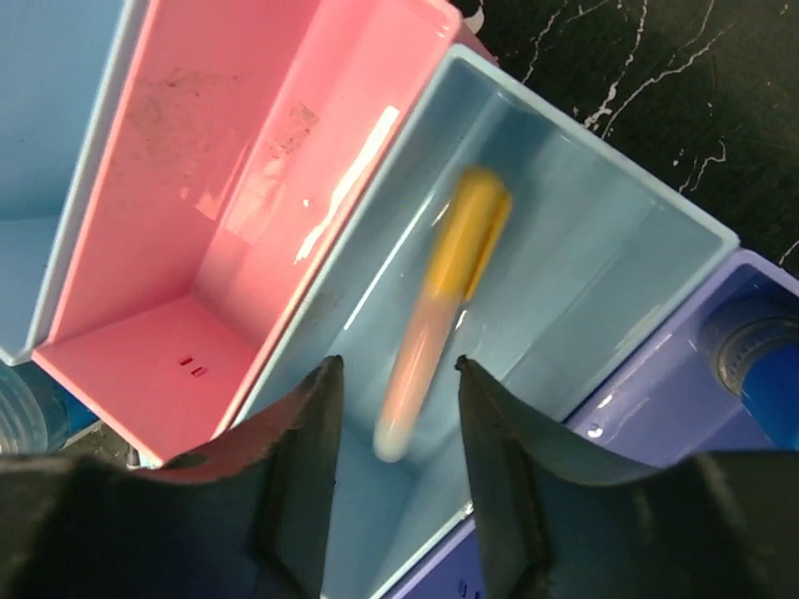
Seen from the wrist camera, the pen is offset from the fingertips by 26 mm right.
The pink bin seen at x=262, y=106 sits 116 mm from the gripper's fingertips.
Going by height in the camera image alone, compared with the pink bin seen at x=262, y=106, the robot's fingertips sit lower.
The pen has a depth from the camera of 160 mm.
